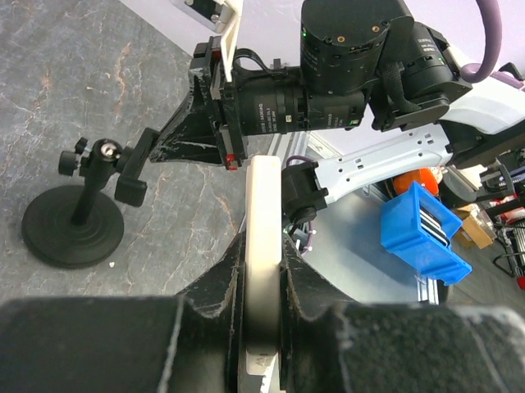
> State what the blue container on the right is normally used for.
It is normally used for storing or carrying things.
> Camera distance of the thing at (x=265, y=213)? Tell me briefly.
Estimated at 4.4 inches.
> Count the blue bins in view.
One blue bin.
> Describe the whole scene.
A black and white robot arm reaches over a dark grey stone-patterned tabletop, where a black stand with a round base sits. A long pale block or strip is in front of the camera, next to the dark gripper parts at the bottom. In the background to the right are a blue bin, an orange object and assorted clutter.
